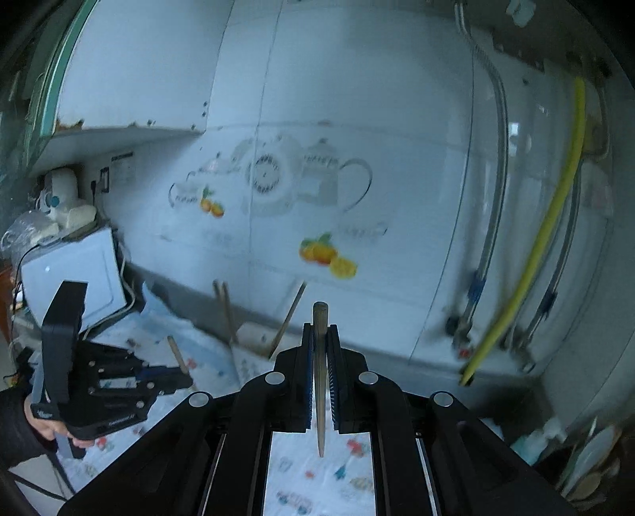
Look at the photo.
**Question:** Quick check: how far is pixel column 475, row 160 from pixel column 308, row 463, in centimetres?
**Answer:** 51.8 centimetres

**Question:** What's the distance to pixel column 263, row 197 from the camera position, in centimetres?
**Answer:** 39.0 centimetres

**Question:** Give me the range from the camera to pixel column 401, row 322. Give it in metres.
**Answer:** 0.387 metres

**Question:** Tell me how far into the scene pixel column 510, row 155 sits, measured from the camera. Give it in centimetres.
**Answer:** 23.9 centimetres

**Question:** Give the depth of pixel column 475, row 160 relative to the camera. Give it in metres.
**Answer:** 0.264 metres

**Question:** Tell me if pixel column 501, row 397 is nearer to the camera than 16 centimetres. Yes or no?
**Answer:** No

